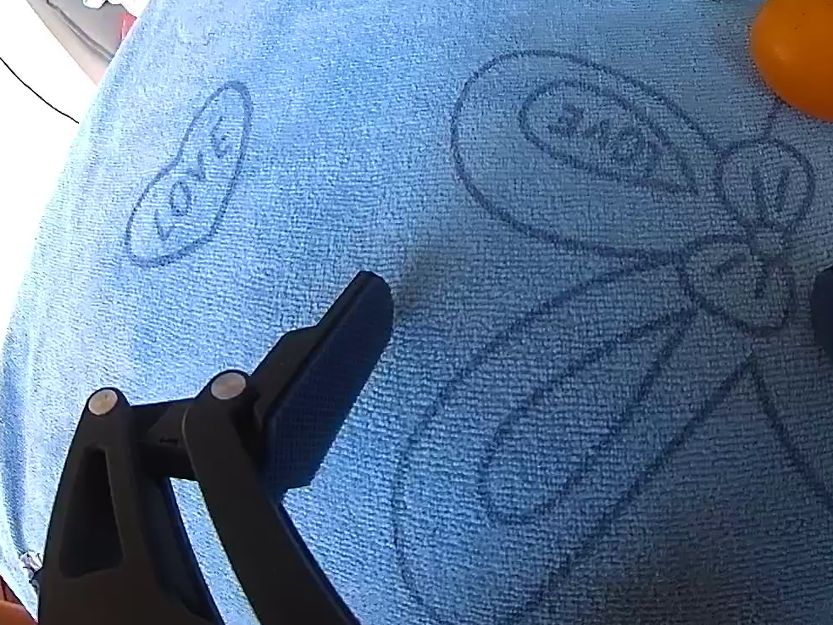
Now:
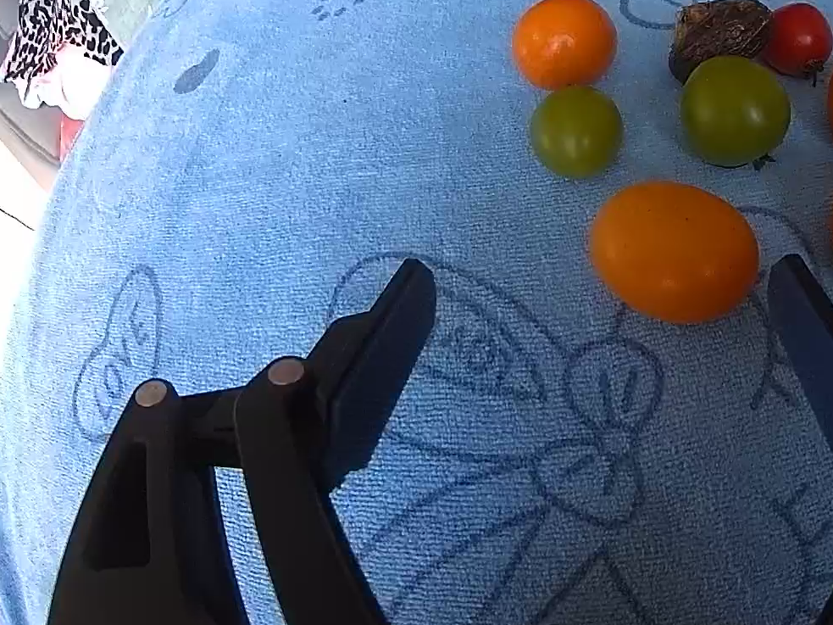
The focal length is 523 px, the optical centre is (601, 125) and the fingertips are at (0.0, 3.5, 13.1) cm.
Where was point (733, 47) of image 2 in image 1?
out of view
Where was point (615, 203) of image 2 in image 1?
out of view
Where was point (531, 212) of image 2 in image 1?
[679, 22]
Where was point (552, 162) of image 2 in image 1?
out of view
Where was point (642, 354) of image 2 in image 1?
[794, 155]
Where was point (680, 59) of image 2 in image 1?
out of view
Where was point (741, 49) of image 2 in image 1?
out of view
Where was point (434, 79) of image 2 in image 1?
out of view
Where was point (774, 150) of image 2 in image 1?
out of view
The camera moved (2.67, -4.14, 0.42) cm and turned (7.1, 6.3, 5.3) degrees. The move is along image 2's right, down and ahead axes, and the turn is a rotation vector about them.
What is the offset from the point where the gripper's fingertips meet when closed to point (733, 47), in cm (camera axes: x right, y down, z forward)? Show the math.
Match in image 1: out of view, so can't triangulate
Depth ≈ 17.1 cm
Right of the camera ≈ 4.5 cm
Down from the camera ≈ -2.6 cm
Offset = (right, down, depth) - fingertips = (4.5, -2.6, 17.1) - (0.0, 3.5, 13.1) = (4.5, -6.1, 4.0) cm
Between the fingers? no
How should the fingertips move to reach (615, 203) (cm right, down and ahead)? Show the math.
Match in image 1: out of view, so can't triangulate
Depth ≈ 13.3 cm
Right of the camera = (x - centre x) * depth / focal length = (615 - 601) * 13.3 / 523 = 0.4 cm
Down from the camera = (y - centre y) * depth / focal length = (203 - 125) * 13.3 / 523 = 2.0 cm
Offset = (right, down, depth) - fingertips = (0.4, 2.0, 13.3) - (0.0, 3.5, 13.1) = (0.4, -1.5, 0.2) cm
Between the fingers? maybe
